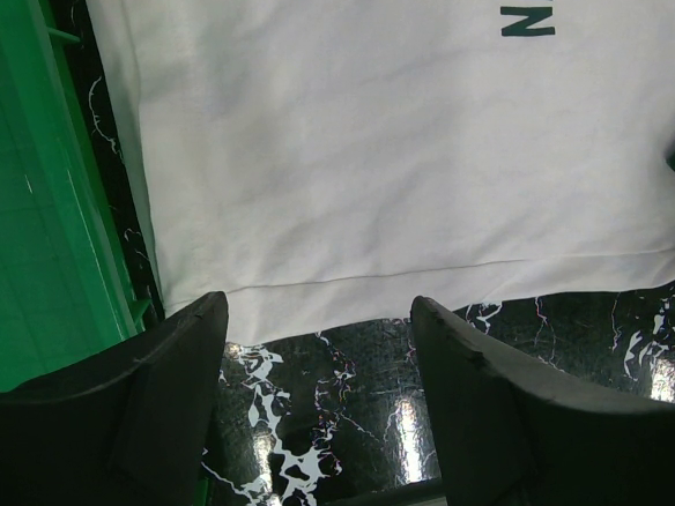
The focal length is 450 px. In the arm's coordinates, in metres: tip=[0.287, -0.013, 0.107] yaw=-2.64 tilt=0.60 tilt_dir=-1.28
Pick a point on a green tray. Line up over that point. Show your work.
Green tray: at (44, 296)
Where the gripper would land: (296, 234)
Offset right in the picture ≈ -0.131 m
Offset up in the picture ≈ -0.031 m
Picture right, in the arm's axes = (cos(yaw), sin(yaw)) = (cos(-2.64), sin(-2.64)) = (-0.877, -0.481)
Picture up, in the arm's axes = (-sin(yaw), cos(yaw)) = (0.481, -0.877)
Move = offset right × picture right + offset up × picture up = -0.131 × (-0.877, -0.481) + (-0.031) × (0.481, -0.877) = (0.100, 0.090) m
Target = tip + move = (0.287, -0.013) + (0.100, 0.090) = (0.387, 0.077) m
Length of the move = √(0.100² + 0.090²) = 0.135 m
Lined up before moving (within 0.02 m)? 0.135 ≥ 0.02, so no
